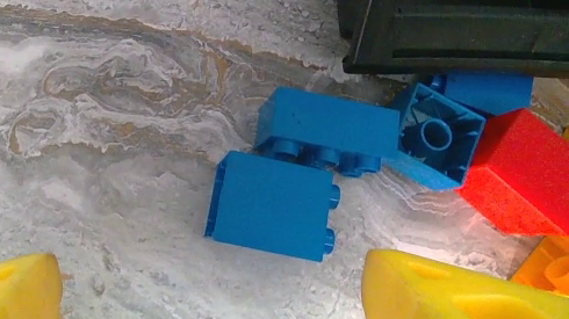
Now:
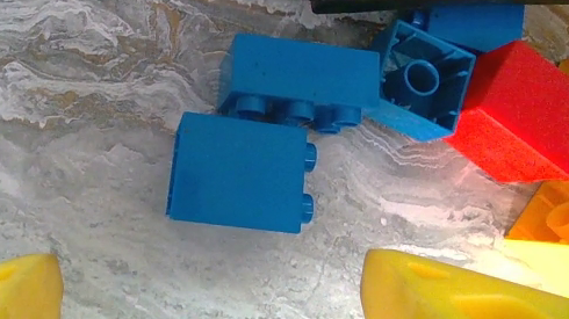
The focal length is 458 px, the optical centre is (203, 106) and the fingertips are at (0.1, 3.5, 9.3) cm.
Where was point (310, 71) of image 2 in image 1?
[339, 123]
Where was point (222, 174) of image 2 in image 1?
[258, 205]
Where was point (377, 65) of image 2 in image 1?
[397, 121]
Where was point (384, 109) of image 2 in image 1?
[402, 160]
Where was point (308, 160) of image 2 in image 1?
[332, 199]
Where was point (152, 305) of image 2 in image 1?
[187, 315]
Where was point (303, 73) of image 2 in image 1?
[333, 124]
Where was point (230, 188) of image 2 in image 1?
[264, 218]
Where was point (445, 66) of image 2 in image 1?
[458, 126]
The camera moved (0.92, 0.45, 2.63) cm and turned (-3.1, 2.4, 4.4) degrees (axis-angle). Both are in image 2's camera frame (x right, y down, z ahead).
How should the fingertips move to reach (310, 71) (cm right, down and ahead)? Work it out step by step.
Match in image 1: (339, 123)
Lens distortion: small
With the camera's turn undone = (339, 123) rotated by (3.1, -2.4, -4.4) degrees = (318, 89)
Shift in y = 89 − 71 = 18 px
Pixels from centre = 89 − 106 = -17 px
Depth = (focal length × move down − pixels from centre × move ahead) ÷ shift = (458 × 0.45 − (-17) × 2.63) ÷ 18 = (206.1 − (-44.71)) ÷ 18 = 250.81 ÷ 18 = 13.9 cm
Right of the camera = (x − centre x) × depth ÷ focal length = (310 − 203) × 13.9 ÷ 458 = 3.2 cm
Down from the camera = (y − centre y) × depth ÷ focal length = (71 − 106) × 13.9 ÷ 458 = -1.1 cm
Offset = (right, down, depth) − fingertips = (3.2, -1.1, 13.9) − (0.1, 3.5, 9.3) = (3.1, -4.6, 4.6) cm
Between the fingers? no
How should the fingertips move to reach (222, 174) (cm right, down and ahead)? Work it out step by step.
Match in image 1: (258, 205)
Lens distortion: small
With the camera's turn undone = (258, 205) rotated by (3.1, -2.4, -4.4) degrees = (245, 175)
Shift in x = 245 − 222 = 23 px
Pixels from centre = 245 − 203 = 42 px
Depth = (focal length × move right − pixels from centre × move ahead) ÷ shift = (458 × 0.92 − 42 × 2.63) ÷ 23 = (421.36 − 110.46) ÷ 23 = 310.9 ÷ 23 = 13.5 cm
Right of the camera = (x − centre x) × depth ÷ focal length = (222 − 203) × 13.5 ÷ 458 = 0.6 cm
Down from the camera = (y − centre y) × depth ÷ focal length = (174 − 106) × 13.5 ÷ 458 = 2.0 cm
Offset = (right, down, depth) − fingertips = (0.6, 2.0, 13.5) − (0.1, 3.5, 9.3) = (0.5, -1.5, 4.2) cm
Between the fingers? no
